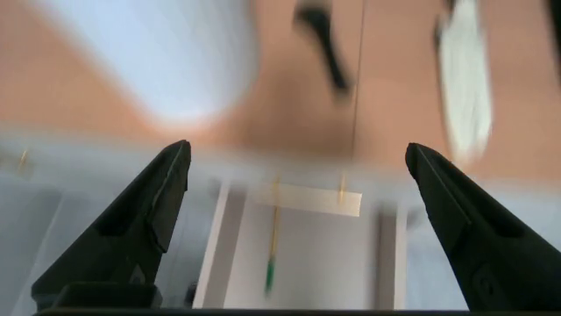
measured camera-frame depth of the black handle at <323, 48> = 0.314 metres
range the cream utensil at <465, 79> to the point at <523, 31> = 0.093 metres
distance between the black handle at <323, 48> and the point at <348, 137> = 0.109 metres
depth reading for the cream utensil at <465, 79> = 0.276 metres
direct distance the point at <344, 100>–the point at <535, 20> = 0.223 metres
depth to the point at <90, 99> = 0.338 metres
